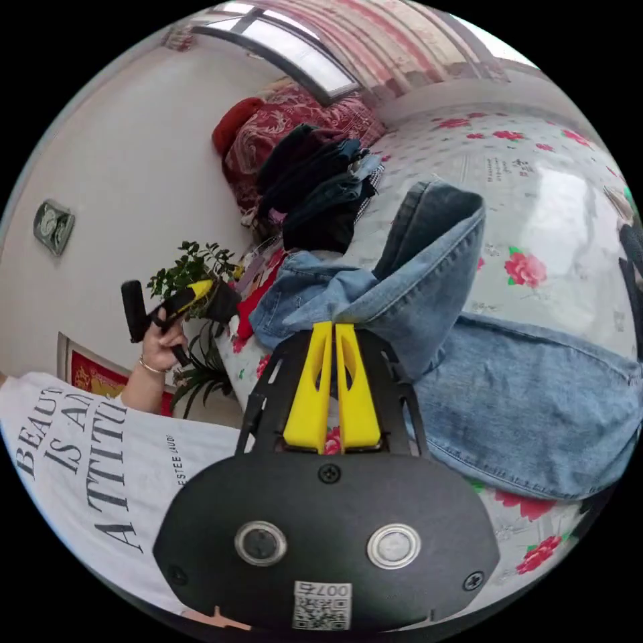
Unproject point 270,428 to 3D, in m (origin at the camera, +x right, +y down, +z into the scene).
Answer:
(-0.018, 0.036, 0.062)

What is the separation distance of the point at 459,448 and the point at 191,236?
1486mm

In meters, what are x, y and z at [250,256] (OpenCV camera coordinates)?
(-0.423, -0.449, 1.049)

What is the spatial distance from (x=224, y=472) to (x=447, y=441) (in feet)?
0.883

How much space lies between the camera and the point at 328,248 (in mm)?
574

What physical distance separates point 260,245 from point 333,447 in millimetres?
1121

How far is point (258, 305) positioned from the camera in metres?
0.600

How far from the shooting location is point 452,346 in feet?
0.778

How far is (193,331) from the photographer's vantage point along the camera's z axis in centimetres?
113.8

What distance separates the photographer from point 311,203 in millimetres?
527

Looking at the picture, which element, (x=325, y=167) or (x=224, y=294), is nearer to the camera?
(x=325, y=167)

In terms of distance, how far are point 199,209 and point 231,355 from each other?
101.3cm

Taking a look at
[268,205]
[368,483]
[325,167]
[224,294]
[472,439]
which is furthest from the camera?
[224,294]

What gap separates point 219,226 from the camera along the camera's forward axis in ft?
3.520

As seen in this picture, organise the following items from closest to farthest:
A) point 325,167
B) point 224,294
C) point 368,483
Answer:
point 368,483 → point 325,167 → point 224,294

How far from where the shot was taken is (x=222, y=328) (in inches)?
37.96

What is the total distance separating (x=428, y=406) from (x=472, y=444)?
8.4 cm

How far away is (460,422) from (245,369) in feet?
2.019

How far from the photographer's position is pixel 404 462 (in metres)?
0.045

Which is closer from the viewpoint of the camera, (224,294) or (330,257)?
(330,257)

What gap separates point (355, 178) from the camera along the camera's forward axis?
0.433 m

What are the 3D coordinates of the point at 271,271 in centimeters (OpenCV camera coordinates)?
(-22.5, -26.8, 82.3)

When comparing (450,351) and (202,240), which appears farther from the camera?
(202,240)
